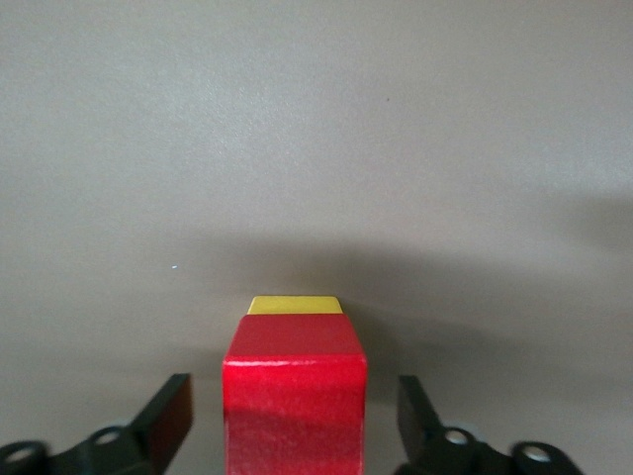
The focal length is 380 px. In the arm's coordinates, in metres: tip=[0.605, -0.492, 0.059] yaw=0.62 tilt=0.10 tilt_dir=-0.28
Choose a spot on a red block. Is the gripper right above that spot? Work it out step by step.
Red block: at (295, 400)
Spot straight below the gripper: (295, 386)
Offset right in the image ≈ 0.001 m
Offset up in the image ≈ 0.009 m (measured in the arm's xy plane; from this camera angle, the point appears below the landing spot)
Image right, in the arm's axes = (cos(yaw), sin(yaw)) = (cos(0.62), sin(0.62)) = (0.814, 0.581)
Image up, in the arm's axes = (-sin(yaw), cos(yaw)) = (-0.581, 0.814)
Move = offset right * image right + offset up * image up = 0.001 * (0.814, 0.581) + 0.009 * (-0.581, 0.814) = (-0.004, 0.008) m
Goal = tip + move = (0.605, -0.492) + (-0.004, 0.008) = (0.601, -0.484) m
Length of the move = sqrt((-0.004)^2 + 0.008^2) = 0.009 m
Lined up (within 0.02 m)? 0.009 < 0.02, so yes
